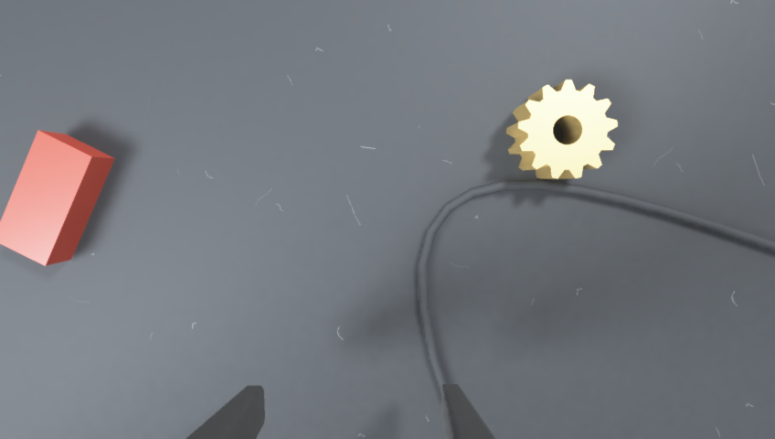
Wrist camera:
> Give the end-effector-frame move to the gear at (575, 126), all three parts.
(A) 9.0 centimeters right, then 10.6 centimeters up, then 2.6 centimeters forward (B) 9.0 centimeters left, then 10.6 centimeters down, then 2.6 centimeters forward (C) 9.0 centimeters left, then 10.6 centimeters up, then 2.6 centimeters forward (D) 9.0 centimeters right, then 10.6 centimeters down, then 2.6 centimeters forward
A
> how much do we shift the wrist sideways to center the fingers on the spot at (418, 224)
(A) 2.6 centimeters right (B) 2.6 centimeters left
A
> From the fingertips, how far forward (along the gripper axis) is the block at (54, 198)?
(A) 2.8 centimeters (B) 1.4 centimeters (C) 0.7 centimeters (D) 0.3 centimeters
A
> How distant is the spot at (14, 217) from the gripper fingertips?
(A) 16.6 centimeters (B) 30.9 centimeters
A
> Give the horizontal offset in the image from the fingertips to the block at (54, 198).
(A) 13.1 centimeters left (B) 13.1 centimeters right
A
